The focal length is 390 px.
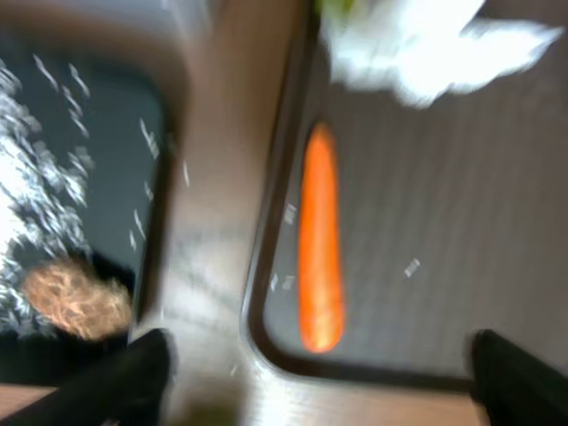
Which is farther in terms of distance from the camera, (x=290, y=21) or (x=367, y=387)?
(x=367, y=387)

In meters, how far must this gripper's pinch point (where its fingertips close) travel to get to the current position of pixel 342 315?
0.19

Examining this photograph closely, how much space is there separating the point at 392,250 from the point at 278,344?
0.346ft

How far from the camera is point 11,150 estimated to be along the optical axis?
0.815 feet

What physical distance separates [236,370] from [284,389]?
0.04 meters

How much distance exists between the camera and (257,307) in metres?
0.27

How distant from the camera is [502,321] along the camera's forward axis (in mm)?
284

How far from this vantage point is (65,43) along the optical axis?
243 mm

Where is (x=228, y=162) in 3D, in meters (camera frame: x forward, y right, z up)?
(0.258, -0.035, 0.033)

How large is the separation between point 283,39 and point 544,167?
0.21 m

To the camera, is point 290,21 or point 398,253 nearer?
point 290,21

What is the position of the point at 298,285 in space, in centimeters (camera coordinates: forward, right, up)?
(25.9, 1.1, -4.9)

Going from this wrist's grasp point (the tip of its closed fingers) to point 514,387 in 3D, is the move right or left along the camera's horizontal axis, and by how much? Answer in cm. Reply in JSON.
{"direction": "right", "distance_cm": 3.7}

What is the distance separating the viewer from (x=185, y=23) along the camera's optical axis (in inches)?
9.63

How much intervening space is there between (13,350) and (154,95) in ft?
0.60

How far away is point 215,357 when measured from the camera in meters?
0.27

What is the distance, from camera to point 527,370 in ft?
0.22

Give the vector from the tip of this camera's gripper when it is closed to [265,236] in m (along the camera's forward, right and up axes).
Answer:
(0.168, -0.021, 0.018)

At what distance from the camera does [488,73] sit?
0.24 metres

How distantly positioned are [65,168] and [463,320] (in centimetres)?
29.5

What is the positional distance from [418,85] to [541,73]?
0.334ft

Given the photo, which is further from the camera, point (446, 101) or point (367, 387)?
point (367, 387)

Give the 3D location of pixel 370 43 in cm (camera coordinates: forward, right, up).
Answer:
(22.3, 5.2, 10.0)

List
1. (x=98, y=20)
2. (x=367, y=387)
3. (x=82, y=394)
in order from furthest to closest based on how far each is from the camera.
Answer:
(x=367, y=387) → (x=98, y=20) → (x=82, y=394)

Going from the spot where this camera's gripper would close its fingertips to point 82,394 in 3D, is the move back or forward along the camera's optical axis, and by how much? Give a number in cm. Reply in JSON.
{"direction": "back", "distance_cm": 2.9}

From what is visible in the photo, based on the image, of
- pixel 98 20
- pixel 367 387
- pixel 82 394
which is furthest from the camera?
pixel 367 387

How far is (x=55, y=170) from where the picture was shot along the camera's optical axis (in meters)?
0.25
